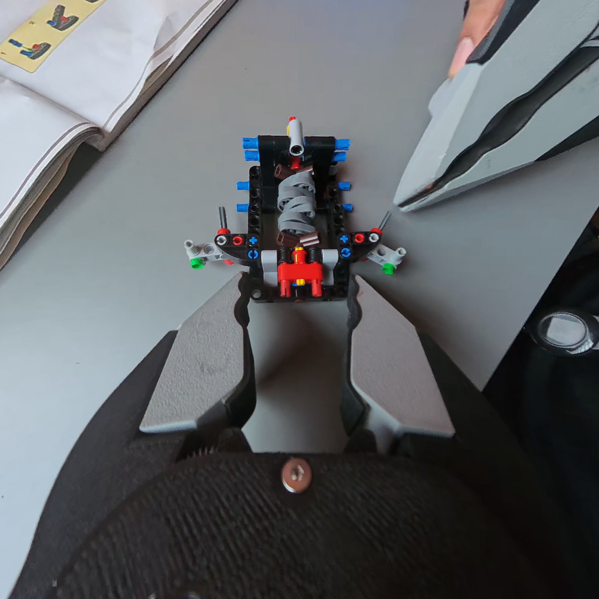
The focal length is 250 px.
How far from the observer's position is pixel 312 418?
5.36 inches

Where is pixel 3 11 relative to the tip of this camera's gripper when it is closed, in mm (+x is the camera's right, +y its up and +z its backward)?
(-228, 207, -42)

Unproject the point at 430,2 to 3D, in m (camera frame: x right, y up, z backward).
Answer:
(0.109, 0.247, -0.209)

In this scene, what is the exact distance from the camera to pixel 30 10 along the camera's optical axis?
194 mm

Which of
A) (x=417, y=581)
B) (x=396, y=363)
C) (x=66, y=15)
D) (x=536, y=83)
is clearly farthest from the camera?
(x=66, y=15)

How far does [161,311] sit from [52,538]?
0.116 meters

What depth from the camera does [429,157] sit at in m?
0.128

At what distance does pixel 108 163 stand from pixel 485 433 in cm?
24.2

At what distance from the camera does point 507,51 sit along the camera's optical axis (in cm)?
10.0

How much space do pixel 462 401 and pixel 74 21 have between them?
1.135ft

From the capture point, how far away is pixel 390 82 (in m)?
0.190

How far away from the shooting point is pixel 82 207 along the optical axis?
0.163m

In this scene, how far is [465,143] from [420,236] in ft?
0.175

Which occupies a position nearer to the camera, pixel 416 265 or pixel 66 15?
pixel 416 265

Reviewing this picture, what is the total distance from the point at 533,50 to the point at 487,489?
155 mm

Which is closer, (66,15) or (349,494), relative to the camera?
(349,494)

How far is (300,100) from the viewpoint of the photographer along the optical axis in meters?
0.185

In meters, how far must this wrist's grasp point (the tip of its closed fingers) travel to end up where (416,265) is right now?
0.073

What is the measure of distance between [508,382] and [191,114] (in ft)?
0.998

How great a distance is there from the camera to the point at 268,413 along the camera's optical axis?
13.7 centimetres

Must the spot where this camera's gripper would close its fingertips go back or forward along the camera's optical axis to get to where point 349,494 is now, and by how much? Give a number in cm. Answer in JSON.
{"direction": "back", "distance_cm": 10.5}

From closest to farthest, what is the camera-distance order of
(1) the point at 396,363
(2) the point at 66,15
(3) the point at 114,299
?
(1) the point at 396,363, (3) the point at 114,299, (2) the point at 66,15

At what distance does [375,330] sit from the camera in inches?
3.59

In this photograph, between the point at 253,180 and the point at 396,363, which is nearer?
the point at 396,363

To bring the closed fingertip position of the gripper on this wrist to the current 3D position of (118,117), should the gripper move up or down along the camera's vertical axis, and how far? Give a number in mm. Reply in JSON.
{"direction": "up", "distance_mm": 111}

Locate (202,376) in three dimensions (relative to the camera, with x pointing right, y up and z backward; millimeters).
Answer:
(-29, -23, -74)

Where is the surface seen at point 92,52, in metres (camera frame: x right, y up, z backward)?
(-0.154, 0.183, -0.186)
